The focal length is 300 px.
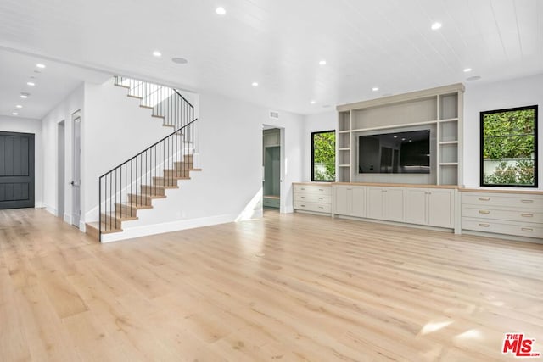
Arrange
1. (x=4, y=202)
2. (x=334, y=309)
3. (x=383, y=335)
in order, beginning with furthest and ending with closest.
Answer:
(x=4, y=202) → (x=334, y=309) → (x=383, y=335)

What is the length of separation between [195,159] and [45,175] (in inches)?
225

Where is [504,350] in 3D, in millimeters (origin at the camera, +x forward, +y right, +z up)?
(1930, 1484, -1081)

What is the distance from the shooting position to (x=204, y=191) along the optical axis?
642cm

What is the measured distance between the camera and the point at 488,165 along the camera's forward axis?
5.78 meters

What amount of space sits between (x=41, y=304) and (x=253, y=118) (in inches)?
223

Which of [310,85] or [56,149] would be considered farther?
[56,149]

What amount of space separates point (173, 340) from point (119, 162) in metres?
4.82

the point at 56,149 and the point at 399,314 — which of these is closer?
the point at 399,314

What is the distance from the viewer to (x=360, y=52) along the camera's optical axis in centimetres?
427

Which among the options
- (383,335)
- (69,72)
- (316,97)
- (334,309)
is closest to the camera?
(383,335)

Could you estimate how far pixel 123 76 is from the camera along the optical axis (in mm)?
5168

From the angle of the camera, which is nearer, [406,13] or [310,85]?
[406,13]

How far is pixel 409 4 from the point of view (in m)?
3.09

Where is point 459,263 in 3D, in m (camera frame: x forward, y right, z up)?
(3.78, 2.35, -1.03)

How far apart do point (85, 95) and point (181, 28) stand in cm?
302

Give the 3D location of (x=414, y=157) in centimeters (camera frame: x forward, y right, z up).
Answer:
(661, 312, 52)

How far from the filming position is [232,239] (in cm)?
511

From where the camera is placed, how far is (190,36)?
12.5ft

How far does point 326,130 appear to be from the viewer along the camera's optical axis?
859 cm

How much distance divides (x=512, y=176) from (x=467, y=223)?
119 centimetres

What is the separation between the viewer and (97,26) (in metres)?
3.51

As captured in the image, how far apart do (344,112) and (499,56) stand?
3.74 m
